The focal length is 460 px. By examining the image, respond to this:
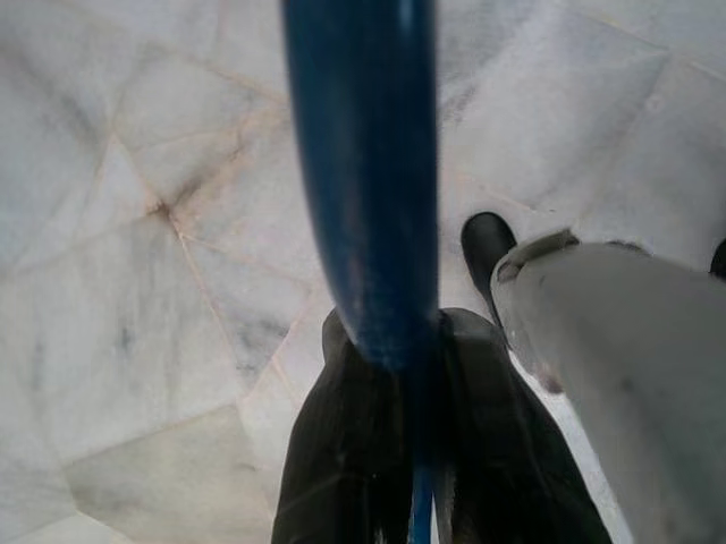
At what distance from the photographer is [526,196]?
61.9cm

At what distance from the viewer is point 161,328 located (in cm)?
75.0

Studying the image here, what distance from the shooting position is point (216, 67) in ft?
2.19

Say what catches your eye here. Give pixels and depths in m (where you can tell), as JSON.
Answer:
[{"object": "blue hanger", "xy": [369, 170]}, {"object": "marble floor", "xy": [137, 227], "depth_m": 0.727}]

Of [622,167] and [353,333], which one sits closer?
[353,333]

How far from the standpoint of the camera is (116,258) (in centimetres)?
74.3

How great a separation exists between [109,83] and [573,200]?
0.70 meters

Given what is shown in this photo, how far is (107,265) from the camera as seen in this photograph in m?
0.75

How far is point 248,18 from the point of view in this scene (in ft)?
2.14

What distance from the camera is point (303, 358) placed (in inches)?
27.74

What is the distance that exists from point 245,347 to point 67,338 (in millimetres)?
334

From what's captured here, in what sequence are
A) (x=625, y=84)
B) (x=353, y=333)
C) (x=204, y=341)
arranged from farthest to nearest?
(x=204, y=341), (x=625, y=84), (x=353, y=333)

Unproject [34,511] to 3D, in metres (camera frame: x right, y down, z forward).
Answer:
(-0.627, 0.452, 0.873)

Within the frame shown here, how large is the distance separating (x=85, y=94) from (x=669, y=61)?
83.3 cm

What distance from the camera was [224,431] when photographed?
2.484 feet

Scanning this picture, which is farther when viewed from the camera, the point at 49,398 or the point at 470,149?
the point at 49,398

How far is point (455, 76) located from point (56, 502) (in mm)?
1020

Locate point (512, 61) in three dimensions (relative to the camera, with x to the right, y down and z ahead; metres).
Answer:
(0.194, -0.280, 0.603)
